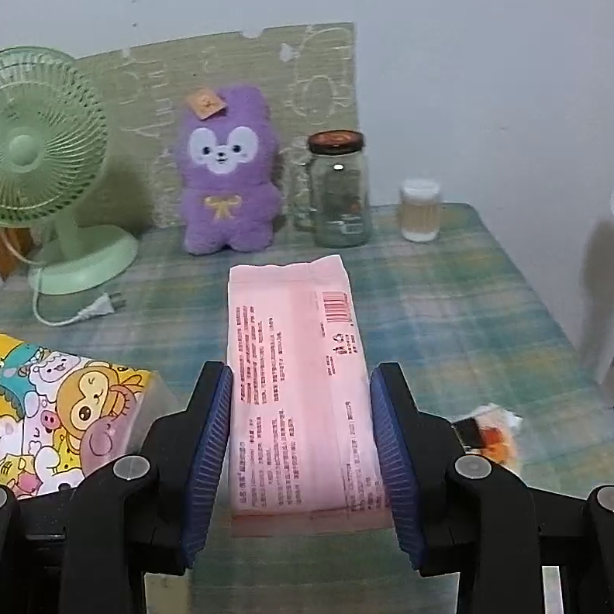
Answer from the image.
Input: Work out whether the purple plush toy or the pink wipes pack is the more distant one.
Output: the purple plush toy
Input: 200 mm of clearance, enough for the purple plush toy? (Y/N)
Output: Y
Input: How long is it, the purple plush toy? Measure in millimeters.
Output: 219 mm
